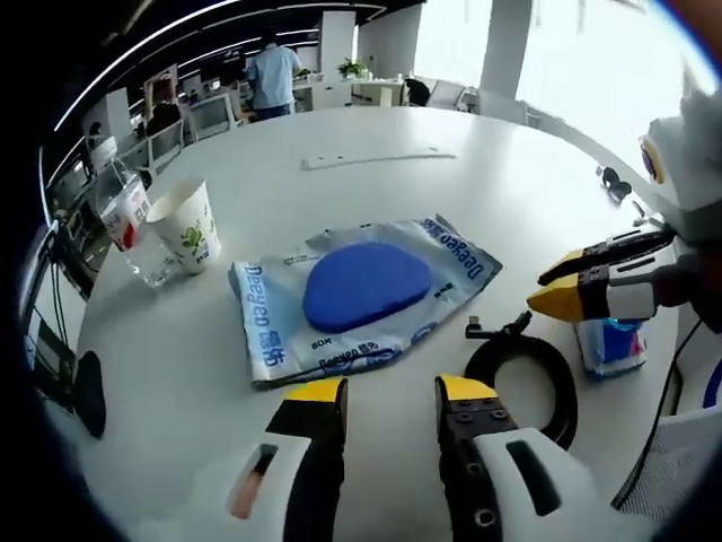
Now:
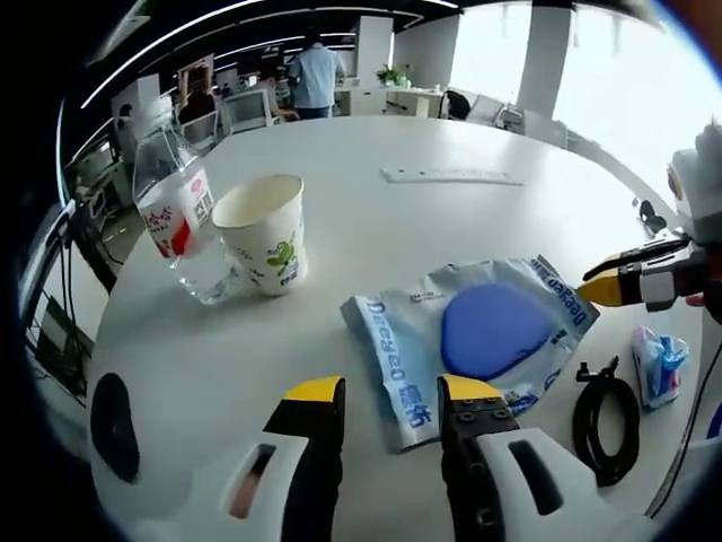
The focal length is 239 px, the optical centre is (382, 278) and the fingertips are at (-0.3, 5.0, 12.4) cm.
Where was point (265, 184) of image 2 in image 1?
[180, 187]
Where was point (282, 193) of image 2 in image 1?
[187, 192]
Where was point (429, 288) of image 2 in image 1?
[303, 252]
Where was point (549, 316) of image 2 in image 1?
[436, 271]
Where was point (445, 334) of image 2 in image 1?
[308, 290]
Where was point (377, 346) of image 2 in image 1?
[244, 298]
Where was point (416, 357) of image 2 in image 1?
[281, 309]
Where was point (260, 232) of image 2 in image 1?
[172, 222]
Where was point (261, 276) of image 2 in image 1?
[182, 257]
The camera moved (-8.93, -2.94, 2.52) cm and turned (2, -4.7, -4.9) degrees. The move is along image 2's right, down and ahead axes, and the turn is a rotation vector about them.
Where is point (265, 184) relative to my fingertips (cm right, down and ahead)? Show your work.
Match in image 1: (180, 187)
Lens distortion: too large to triangulate
Estimated depth ≈ 16.8 cm
Right of the camera ≈ -9.6 cm
Down from the camera ≈ -7.7 cm
Offset = (right, down, depth) - fingertips = (-9.6, -7.7, 16.8) - (-0.3, 5.0, 12.4) = (-9.3, -12.7, 4.4) cm
Would the fingertips close on that exact spot? no
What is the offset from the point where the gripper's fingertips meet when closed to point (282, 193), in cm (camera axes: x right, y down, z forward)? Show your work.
Match in image 1: (187, 192)
Lens distortion: too large to triangulate
Estimated depth ≈ 17.2 cm
Right of the camera ≈ -8.1 cm
Down from the camera ≈ -6.8 cm
Offset = (right, down, depth) - fingertips = (-8.1, -6.8, 17.2) - (-0.3, 5.0, 12.4) = (-7.8, -11.8, 4.8) cm
Would the fingertips close on that exact spot? no
